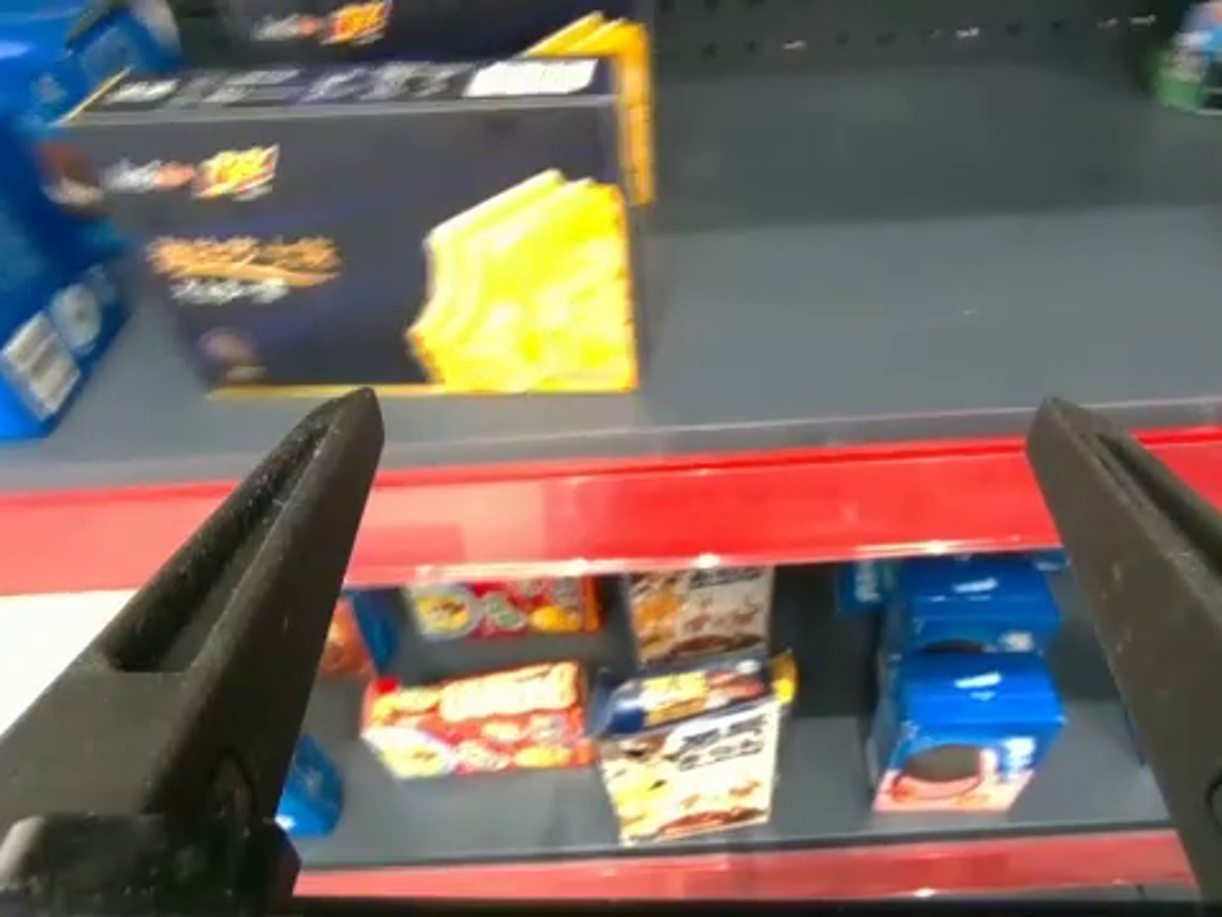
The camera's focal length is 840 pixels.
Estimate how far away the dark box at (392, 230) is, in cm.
26.2
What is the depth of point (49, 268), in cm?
29.7
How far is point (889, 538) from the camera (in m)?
0.287
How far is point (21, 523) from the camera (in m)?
0.282
